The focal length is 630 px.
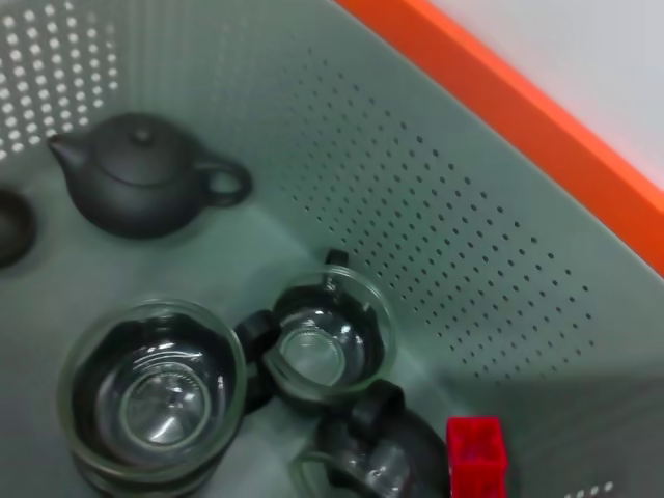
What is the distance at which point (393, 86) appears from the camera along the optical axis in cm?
29.7

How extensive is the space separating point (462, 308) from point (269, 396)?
117 millimetres

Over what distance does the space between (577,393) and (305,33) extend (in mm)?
230

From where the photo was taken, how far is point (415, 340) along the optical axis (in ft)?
1.286

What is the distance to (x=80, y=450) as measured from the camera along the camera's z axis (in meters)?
0.249

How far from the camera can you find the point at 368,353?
1.209 ft

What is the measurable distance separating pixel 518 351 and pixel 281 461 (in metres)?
0.142

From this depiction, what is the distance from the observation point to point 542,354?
329 millimetres

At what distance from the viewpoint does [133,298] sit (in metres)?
0.372

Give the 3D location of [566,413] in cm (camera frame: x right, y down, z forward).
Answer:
(12.3, 8.6, 34.0)

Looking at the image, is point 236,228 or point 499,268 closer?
point 499,268

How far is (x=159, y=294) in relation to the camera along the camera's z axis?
37.7 centimetres

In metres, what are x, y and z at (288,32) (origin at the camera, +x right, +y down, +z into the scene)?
(-0.025, -0.110, 0.315)

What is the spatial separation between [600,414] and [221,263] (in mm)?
234

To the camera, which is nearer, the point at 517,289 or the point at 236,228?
the point at 517,289

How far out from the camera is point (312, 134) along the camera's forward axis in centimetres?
34.8
